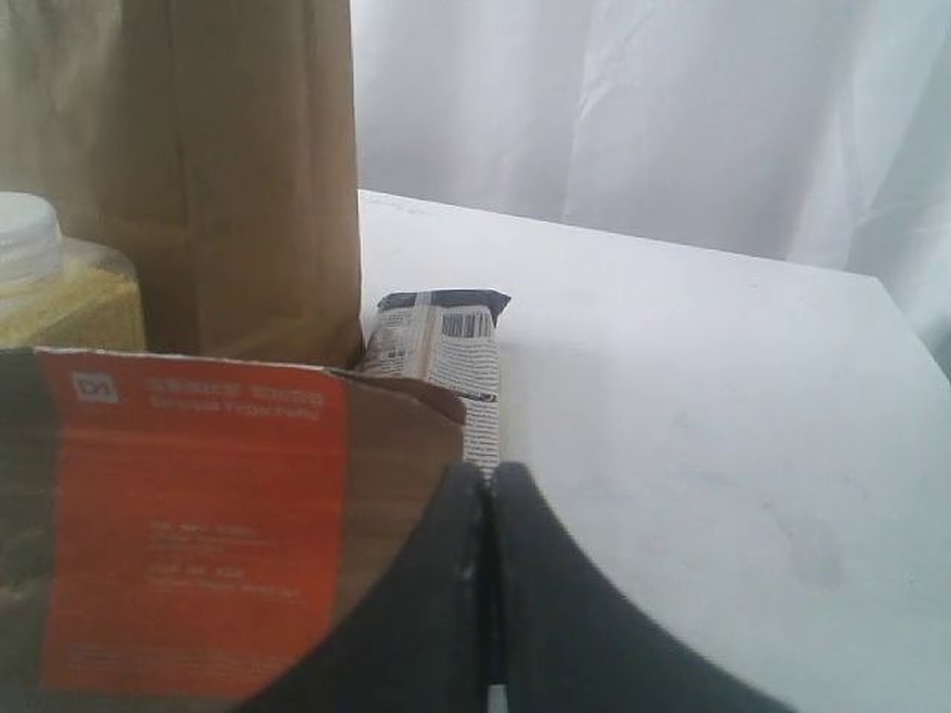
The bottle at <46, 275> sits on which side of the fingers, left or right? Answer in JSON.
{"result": "left"}
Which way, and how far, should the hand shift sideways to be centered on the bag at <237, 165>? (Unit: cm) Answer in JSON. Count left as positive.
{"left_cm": 10}
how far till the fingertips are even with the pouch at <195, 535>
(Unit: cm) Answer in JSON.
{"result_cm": 4}
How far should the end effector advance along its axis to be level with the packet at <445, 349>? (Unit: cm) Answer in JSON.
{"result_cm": 32}
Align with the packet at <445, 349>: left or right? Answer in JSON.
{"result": "left"}
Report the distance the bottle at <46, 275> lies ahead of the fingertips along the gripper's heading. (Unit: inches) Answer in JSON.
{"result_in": 7}
